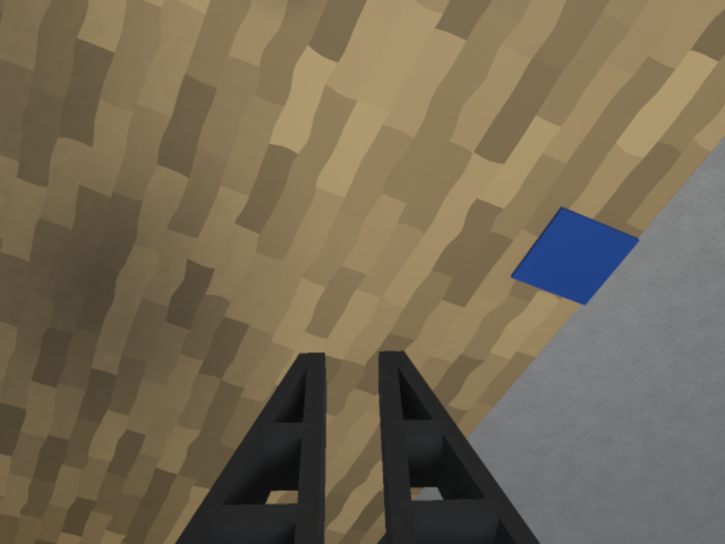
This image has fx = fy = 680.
Need depth of pixel (536, 302) from the camera. about 53.4 cm
From the camera, how far is the tile @ (573, 256)? about 50.3 cm
Depth to pixel (76, 253), please. about 50.1 cm
How far is the tile @ (573, 256) located from pixel (536, 302)? about 5.0 cm
what is distance of pixel (283, 33) to the camera about 40.6 cm
How distant is pixel (76, 253) from pixel (210, 470)? about 26.6 cm
I need the actual distance from pixel (99, 193) to pixel (283, 33), not the on-screen one. about 17.3 cm
